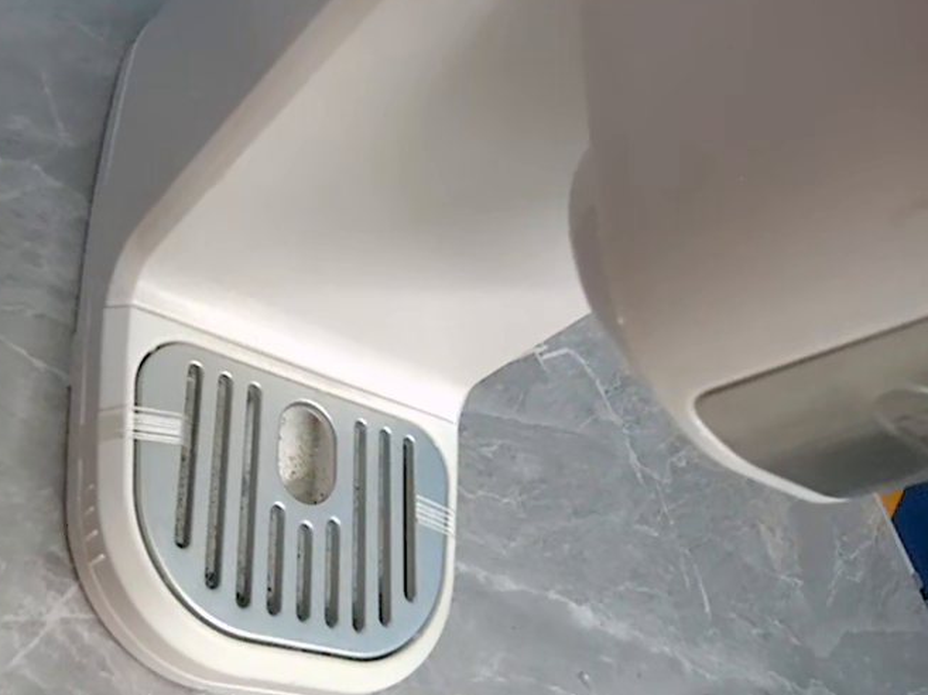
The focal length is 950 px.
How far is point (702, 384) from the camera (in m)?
0.144
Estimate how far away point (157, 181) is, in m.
0.240
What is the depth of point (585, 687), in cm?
34.0
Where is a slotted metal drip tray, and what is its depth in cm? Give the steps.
Location: (293, 493)
Endpoints: (237, 634), (321, 391)
Size in the image = sqrt((321 - 237)^2 + (634 - 391)^2) = 257 px
Actual size ≈ 7.3 cm
Depth = focal length * actual size / size in the image = 950 * 7.3 / 257 = 27.0 cm
